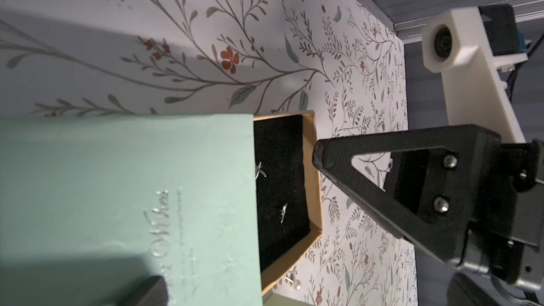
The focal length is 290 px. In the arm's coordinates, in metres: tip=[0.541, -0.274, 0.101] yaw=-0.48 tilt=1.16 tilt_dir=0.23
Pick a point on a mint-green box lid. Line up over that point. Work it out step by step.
Mint-green box lid: at (88, 204)
Where the gripper would land: (211, 269)
Gap right in the picture: about -0.048 m
Gap up in the picture: about 0.027 m
Picture right, in the arm's axes = (cos(yaw), sin(yaw)) = (cos(-0.48), sin(-0.48)) = (0.887, -0.462)
Picture up, in the arm's axes = (-sin(yaw), cos(yaw)) = (0.462, 0.887)
Move = gap right * picture right + gap up * picture up = -0.048 * (0.887, -0.462) + 0.027 * (0.462, 0.887) = (-0.030, 0.046) m
New position = tip + move = (0.541, -0.274) + (-0.030, 0.046) = (0.511, -0.228) m
Distance to move = sqrt((-0.030)^2 + 0.046^2) = 0.055 m
Lined up before the move (within 0.02 m)? 0.055 >= 0.02, so no
